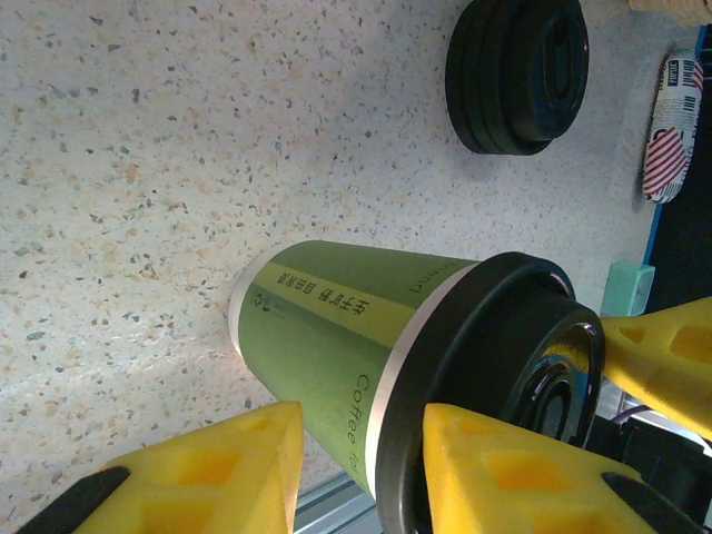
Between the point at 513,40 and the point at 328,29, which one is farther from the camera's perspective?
the point at 513,40

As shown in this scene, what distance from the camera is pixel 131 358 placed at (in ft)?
0.511

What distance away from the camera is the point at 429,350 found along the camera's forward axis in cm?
9.5

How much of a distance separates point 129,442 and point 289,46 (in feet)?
0.541

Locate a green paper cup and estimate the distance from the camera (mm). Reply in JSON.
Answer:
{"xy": [334, 324], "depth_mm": 121}

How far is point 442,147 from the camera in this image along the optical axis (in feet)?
0.812

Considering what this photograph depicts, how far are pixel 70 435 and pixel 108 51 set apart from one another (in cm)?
12.7

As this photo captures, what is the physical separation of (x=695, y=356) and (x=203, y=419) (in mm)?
174

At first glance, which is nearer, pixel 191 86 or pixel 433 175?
pixel 191 86

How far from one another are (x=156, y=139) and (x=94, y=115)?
0.063 ft

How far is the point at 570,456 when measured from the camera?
67 mm

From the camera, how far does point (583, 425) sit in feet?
0.429

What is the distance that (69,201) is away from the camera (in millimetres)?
132

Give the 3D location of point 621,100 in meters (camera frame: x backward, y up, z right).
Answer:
(-0.411, 0.159, 0.255)

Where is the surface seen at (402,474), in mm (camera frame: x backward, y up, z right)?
(-92, -44, 10)

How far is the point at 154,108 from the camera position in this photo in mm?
143

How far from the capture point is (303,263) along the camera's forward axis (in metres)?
0.155

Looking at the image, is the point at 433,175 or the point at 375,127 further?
the point at 433,175
